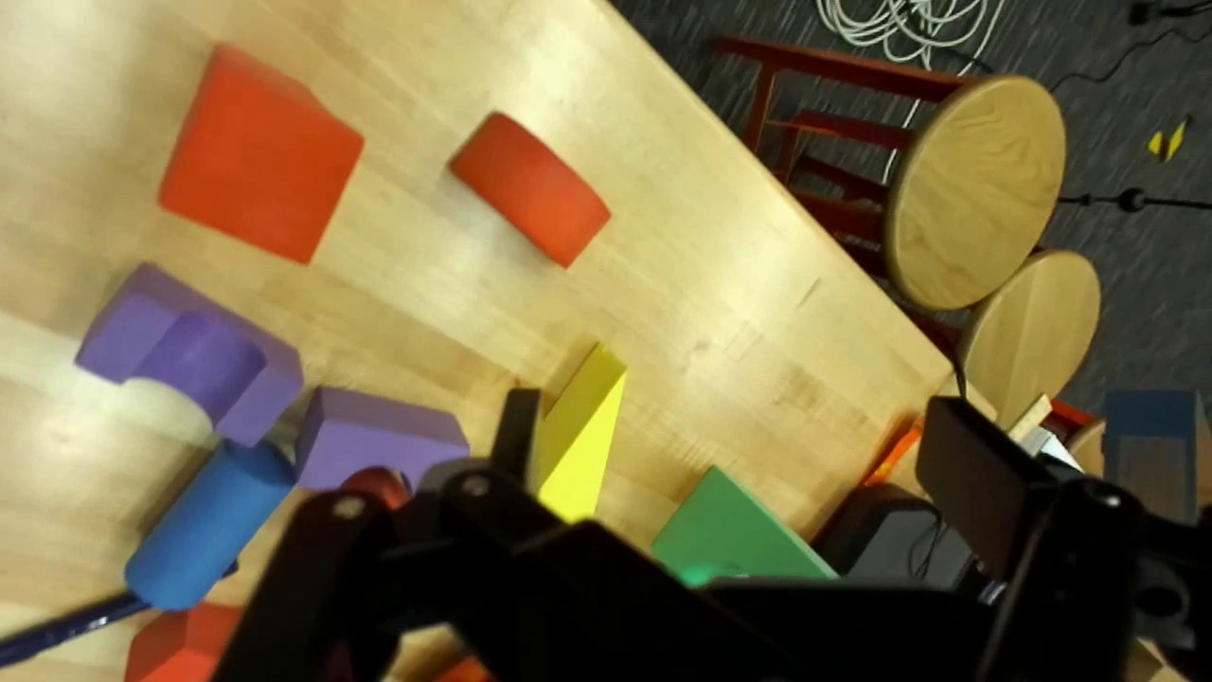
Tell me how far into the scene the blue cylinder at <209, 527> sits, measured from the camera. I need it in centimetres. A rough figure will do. 31 cm
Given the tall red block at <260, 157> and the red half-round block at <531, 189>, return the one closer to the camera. the tall red block
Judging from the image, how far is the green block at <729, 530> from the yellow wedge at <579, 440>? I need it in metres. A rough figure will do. 0.15 m
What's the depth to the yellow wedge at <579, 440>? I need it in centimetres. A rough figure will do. 37 cm
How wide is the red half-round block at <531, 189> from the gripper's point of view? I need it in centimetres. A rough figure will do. 4 cm
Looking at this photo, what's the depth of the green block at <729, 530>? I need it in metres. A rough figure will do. 0.46 m
